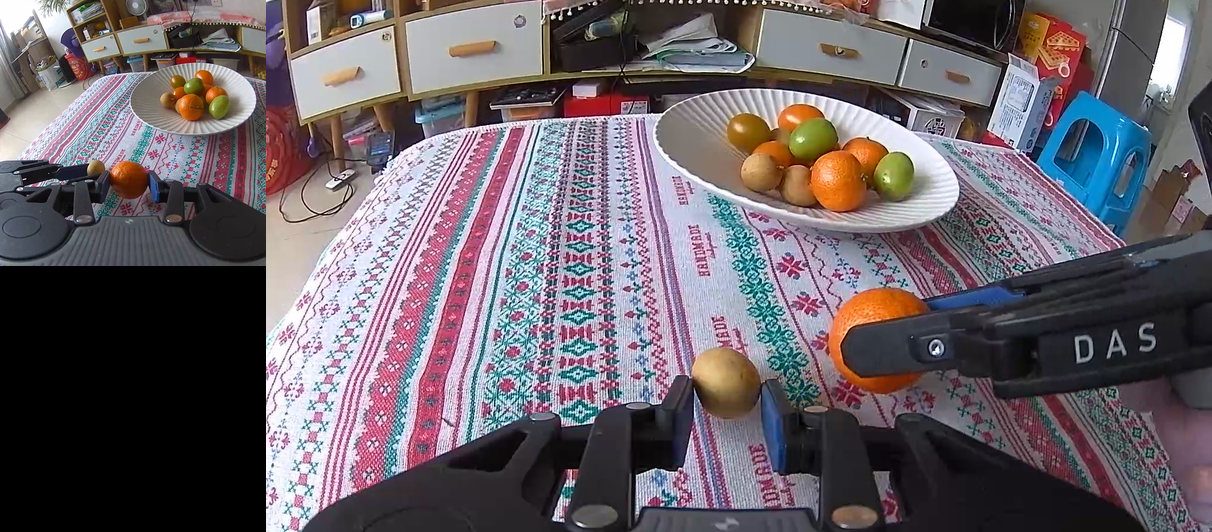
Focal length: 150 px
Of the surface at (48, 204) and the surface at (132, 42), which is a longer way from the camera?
the surface at (132, 42)
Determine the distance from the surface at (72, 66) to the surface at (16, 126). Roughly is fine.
926 mm
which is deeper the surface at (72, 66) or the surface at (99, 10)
the surface at (72, 66)
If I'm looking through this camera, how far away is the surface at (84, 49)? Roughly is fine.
1201 mm
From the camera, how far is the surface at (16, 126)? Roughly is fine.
1364 mm
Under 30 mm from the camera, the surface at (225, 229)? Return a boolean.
false
